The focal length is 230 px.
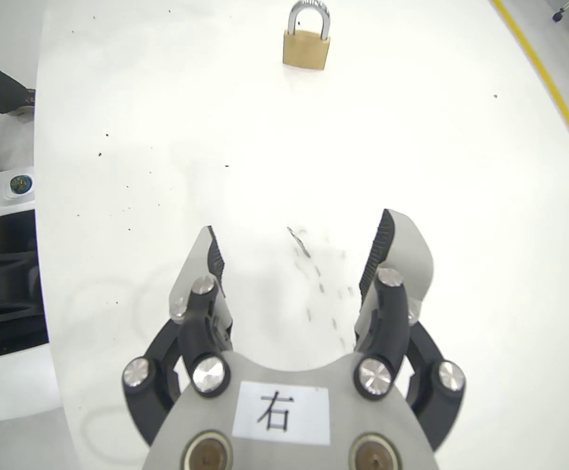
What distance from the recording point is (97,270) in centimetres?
18.6

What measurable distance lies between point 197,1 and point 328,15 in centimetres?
17.9

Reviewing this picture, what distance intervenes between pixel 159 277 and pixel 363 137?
8.90 inches

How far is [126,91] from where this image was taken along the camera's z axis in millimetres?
213

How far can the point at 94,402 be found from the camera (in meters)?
0.170

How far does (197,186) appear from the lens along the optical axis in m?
0.199

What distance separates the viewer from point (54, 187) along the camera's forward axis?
19.7 cm

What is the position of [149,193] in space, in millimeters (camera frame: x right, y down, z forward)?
(-120, -38, 197)

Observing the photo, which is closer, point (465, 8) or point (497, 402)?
point (497, 402)

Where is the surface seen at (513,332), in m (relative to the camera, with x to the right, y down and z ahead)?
(0.208, 0.089, 0.188)

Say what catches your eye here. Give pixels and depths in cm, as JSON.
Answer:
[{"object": "small thin metal key", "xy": [298, 241], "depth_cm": 19.3}]

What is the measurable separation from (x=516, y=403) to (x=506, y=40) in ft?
1.365

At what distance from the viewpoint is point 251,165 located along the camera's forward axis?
0.203 m

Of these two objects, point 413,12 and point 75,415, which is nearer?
point 75,415

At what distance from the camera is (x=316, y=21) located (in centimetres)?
23.1

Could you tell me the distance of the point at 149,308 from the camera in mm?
182

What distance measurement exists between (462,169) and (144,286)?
0.313 metres
